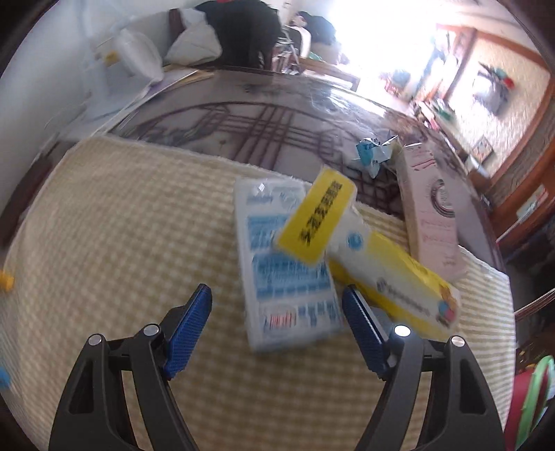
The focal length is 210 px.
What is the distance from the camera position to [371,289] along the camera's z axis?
4.59 inches

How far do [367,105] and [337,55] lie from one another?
2.84m

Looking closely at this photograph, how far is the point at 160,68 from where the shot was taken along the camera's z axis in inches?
12.68

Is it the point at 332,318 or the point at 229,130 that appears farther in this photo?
the point at 229,130

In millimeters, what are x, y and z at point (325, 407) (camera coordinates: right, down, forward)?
(33, 119, 107)

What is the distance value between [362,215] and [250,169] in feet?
0.41

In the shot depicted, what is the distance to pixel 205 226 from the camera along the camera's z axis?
0.556 feet

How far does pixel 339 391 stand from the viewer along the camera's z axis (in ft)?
0.38

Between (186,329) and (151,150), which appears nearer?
(186,329)

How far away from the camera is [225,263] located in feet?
0.51

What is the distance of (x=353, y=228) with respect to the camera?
4.74 inches

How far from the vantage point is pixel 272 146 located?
24.4cm

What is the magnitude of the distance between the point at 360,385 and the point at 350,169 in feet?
0.75

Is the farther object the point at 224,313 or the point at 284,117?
the point at 284,117

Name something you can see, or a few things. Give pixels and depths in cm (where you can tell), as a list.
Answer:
- checked cloth (121, 226): 15.5 cm
- glass-topped patterned table (242, 117)
- yellow box (395, 273): 11.3 cm
- crumpled blue wrapper (373, 152): 21.6 cm
- pink box (432, 215): 16.3 cm

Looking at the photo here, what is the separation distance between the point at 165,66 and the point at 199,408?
68.0 centimetres

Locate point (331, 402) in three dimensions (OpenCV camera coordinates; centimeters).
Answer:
(3.7, 11.6, 11.0)

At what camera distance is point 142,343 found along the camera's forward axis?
0.06 meters
